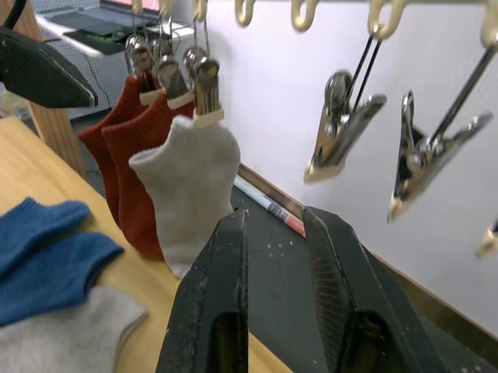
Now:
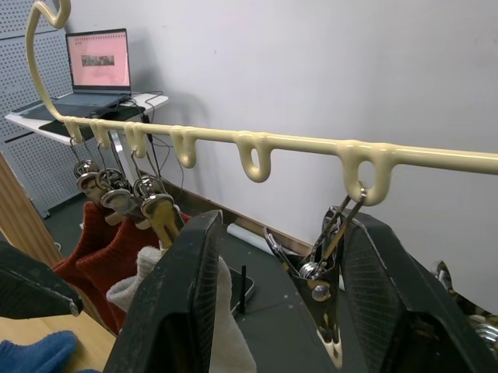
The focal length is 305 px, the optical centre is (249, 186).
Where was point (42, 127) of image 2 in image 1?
[65, 34]
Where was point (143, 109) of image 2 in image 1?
[169, 37]
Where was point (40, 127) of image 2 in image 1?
[63, 34]
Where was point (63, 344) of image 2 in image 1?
[78, 209]
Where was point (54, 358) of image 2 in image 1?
[70, 216]
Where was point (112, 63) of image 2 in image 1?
out of view
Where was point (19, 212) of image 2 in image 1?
hidden
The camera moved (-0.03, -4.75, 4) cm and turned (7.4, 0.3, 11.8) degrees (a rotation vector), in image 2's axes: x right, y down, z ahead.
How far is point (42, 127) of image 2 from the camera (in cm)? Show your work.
Match in image 1: (65, 34)
Lens distortion: small
With the camera's turn undone = (65, 34) rotated by (-7.4, -0.3, -11.8) degrees = (49, 118)
Parallax in y = 118 - 127 = -9 px, too small to triangulate
Estimated depth: about 102.3 cm
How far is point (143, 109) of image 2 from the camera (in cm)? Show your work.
Match in image 1: (169, 37)
Lens distortion: small
With the camera's turn undone = (169, 37) rotated by (-7.4, -0.3, -11.8) degrees = (148, 101)
Parallax in y = 101 - 109 = -8 px, too small to triangulate
Estimated depth: about 122.9 cm
